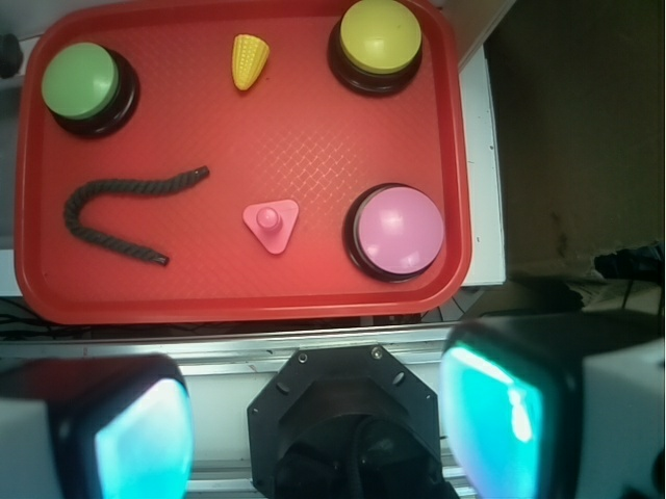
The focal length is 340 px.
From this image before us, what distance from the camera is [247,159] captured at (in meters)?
0.310

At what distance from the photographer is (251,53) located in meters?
0.290

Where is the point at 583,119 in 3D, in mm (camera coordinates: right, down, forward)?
(207, -105, 248)

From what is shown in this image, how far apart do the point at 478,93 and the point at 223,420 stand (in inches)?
15.15

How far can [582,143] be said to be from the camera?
25.3cm

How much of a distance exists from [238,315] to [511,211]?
26.6 cm

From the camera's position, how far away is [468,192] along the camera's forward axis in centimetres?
31.6

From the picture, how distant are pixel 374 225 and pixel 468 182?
0.115 m

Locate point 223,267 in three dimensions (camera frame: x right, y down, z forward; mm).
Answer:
(-82, 12, 303)

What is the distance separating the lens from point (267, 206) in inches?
11.71

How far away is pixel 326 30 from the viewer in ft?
1.045

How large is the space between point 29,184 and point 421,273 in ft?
1.183

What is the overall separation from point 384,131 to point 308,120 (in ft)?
0.232

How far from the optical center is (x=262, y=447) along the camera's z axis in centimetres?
26.1

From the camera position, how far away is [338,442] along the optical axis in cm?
20.1

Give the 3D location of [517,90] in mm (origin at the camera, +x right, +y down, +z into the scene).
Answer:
(187, -152, 305)

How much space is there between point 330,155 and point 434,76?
12.5 centimetres

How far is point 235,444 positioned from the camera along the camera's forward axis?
11.52 inches
